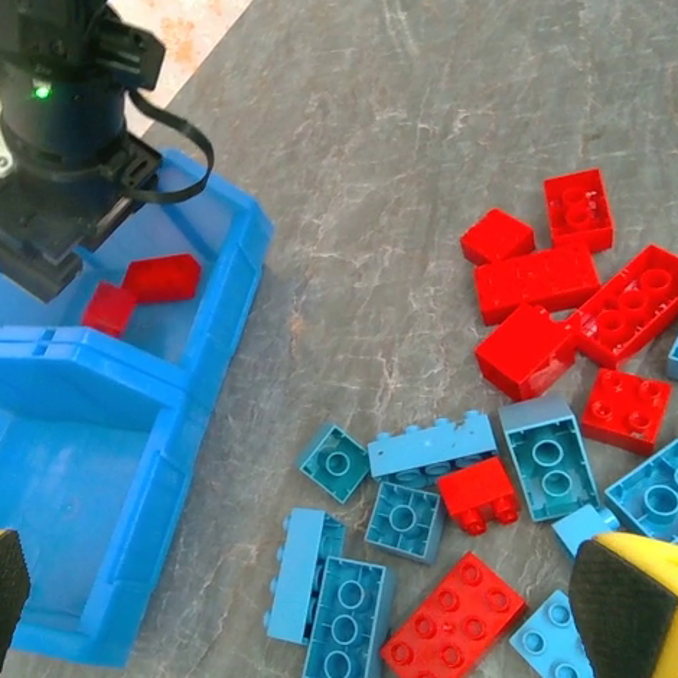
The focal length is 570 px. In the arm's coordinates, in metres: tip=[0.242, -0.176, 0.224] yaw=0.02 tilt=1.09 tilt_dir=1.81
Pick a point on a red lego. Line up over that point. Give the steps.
Red lego: at (469, 609)
Where the gripper would land: (484, 662)
Offset right in the picture ≈ -0.002 m
Offset up in the picture ≈ 0.021 m
Picture right, in the arm's axes = (cos(yaw), sin(yaw)) = (cos(0.02), sin(0.02)) = (1.000, 0.020)
Picture up, in the arm's axes = (-sin(yaw), cos(yaw)) = (-0.020, 1.000)
Move = offset right × picture right + offset up × picture up = -0.002 × (1.000, 0.020) + 0.021 × (-0.020, 1.000) = (-0.002, 0.021) m
Target = tip + move = (0.242, -0.176) + (-0.002, 0.021) = (0.240, -0.155) m
Length of the move = √((-0.002)² + 0.021²) = 0.021 m
Lined up before the move (within 0.02 m)? 0.021 ≥ 0.02, so no
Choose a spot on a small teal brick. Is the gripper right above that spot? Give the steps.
Small teal brick: at (406, 522)
Where the gripper would land: (484, 662)
Offset right in the picture ≈ -0.028 m
Offset up in the picture ≈ 0.065 m
Picture right, in the arm's axes = (cos(yaw), sin(yaw)) = (cos(0.02), sin(0.02)) = (1.000, 0.020)
Picture up, in the arm's axes = (-sin(yaw), cos(yaw)) = (-0.020, 1.000)
Move = offset right × picture right + offset up × picture up = -0.028 × (1.000, 0.020) + 0.065 × (-0.020, 1.000) = (-0.029, 0.064) m
Target = tip + move = (0.242, -0.176) + (-0.029, 0.064) = (0.213, -0.112) m
Length of the move = √((-0.029)² + 0.064²) = 0.070 m
Lined up (within 0.02 m)? 0.070 ≥ 0.02, so no
